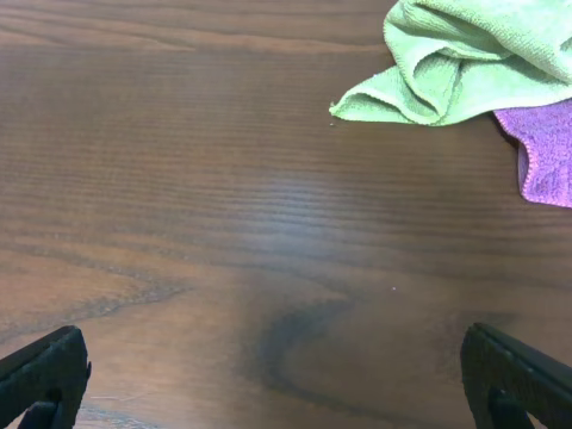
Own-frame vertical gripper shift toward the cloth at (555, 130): up
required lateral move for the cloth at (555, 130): right
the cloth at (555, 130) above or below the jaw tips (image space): above
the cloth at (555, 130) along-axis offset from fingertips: 138 millimeters
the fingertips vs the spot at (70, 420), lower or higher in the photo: higher
